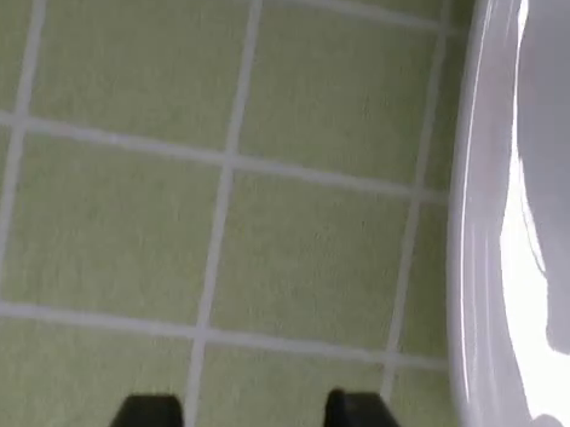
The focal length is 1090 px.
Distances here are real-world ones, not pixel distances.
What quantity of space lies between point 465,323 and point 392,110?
2.05 inches

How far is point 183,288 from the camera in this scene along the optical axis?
242 mm

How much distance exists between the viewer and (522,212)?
10.45 inches

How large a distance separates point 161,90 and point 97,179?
0.080ft

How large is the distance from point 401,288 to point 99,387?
0.245 feet

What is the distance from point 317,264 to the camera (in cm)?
25.3

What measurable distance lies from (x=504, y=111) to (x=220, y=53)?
2.66 inches

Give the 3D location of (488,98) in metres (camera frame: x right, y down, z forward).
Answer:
(0.046, -0.026, 0.253)

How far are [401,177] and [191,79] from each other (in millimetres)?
56

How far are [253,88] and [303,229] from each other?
0.112 feet

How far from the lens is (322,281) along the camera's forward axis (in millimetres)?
254

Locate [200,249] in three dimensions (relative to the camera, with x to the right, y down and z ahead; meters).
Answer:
(-0.019, 0.008, 0.243)

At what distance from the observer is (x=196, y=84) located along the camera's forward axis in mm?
241

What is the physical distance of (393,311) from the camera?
10.25 inches

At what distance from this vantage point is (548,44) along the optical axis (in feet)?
0.877

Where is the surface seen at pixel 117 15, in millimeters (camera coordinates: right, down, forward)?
(-36, -43, 234)

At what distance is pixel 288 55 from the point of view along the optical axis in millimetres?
249

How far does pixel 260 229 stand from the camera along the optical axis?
0.248 metres
